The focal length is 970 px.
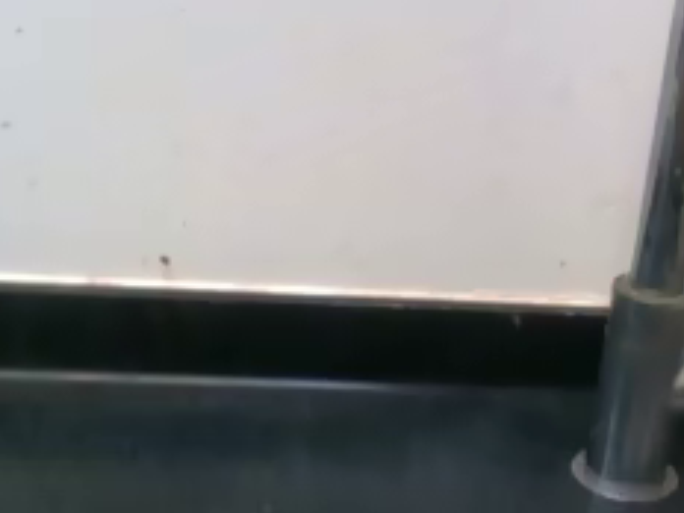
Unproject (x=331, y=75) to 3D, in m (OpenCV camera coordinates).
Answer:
(-0.003, -0.078, 0.436)

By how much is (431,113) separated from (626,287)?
12.8cm

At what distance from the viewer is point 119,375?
0.463 metres

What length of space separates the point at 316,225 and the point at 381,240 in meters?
0.031

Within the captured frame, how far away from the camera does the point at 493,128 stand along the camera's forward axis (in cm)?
43.8

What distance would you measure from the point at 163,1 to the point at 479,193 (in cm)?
15.7

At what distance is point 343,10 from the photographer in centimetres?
42.8

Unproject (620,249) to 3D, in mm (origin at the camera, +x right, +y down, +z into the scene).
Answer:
(133, -4, 449)

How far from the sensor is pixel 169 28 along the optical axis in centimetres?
43.4

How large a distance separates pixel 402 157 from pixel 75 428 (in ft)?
0.607

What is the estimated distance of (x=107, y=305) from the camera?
0.456 m

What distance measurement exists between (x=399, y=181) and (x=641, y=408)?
15.5cm

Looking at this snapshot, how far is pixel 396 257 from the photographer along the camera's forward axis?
459mm

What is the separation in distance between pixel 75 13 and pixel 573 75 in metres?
0.214

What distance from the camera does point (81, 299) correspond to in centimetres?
45.7

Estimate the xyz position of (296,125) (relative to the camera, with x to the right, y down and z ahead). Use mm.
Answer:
(-18, -57, 443)

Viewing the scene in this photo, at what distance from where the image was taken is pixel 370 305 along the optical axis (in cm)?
45.0

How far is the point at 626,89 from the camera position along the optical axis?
0.430m
